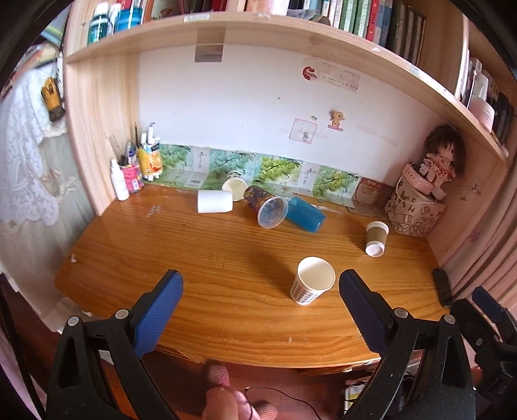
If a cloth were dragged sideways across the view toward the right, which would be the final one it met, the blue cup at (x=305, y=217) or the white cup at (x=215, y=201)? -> the blue cup
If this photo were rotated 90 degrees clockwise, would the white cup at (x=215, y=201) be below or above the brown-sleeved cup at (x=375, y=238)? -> above
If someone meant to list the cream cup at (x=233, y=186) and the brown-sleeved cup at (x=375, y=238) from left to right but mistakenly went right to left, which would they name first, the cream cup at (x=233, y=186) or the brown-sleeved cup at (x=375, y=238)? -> the brown-sleeved cup
